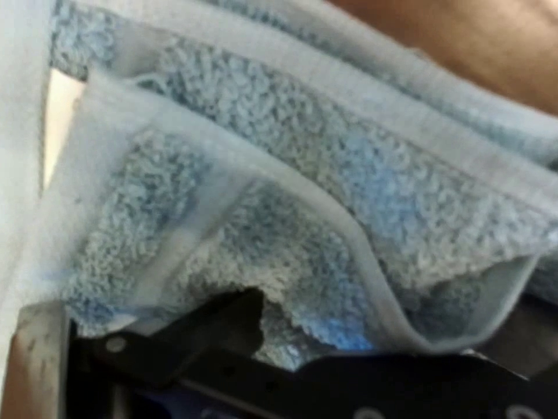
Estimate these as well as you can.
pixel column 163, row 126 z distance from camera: 4.0 inches
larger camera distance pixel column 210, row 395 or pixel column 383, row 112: pixel column 383, row 112
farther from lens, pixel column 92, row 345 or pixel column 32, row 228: pixel column 32, row 228
